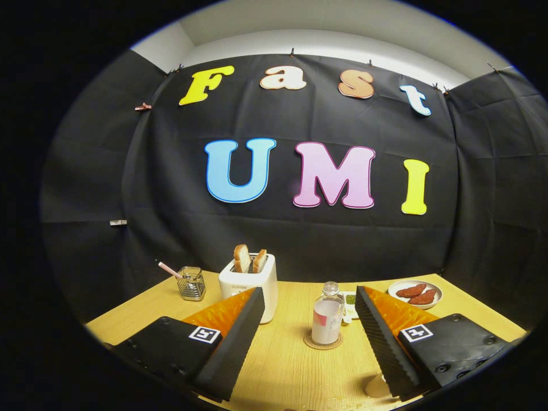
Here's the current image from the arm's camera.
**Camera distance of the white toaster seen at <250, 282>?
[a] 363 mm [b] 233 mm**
a

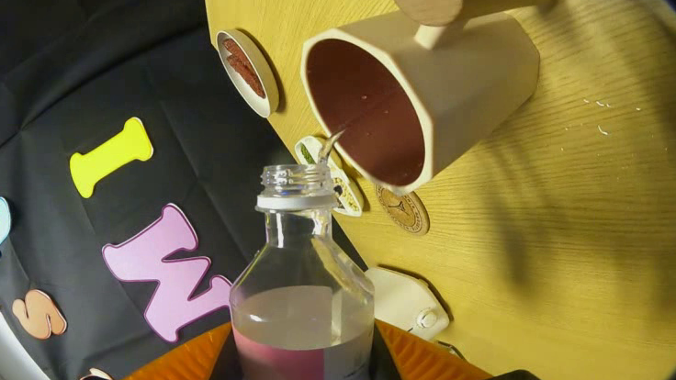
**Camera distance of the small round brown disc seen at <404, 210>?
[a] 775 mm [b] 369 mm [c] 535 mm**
b

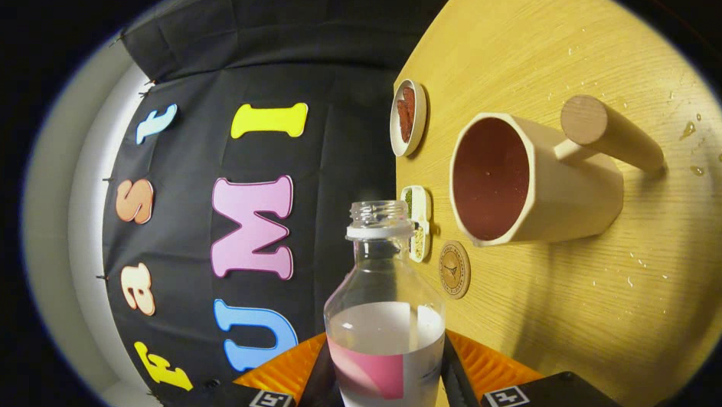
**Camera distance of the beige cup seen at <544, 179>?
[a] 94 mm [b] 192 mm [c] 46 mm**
a

